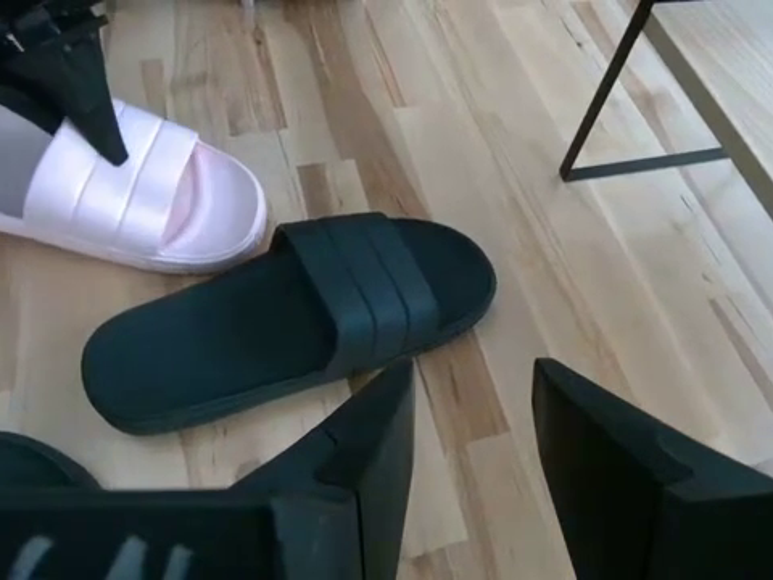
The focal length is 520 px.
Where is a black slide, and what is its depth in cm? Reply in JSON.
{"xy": [369, 287], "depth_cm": 28.9}
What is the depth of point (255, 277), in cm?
31.2
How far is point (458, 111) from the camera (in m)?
0.449
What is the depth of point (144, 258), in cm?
31.6
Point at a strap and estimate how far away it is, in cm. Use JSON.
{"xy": [355, 256], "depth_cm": 29.7}
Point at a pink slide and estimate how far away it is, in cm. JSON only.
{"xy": [161, 215], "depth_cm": 30.8}
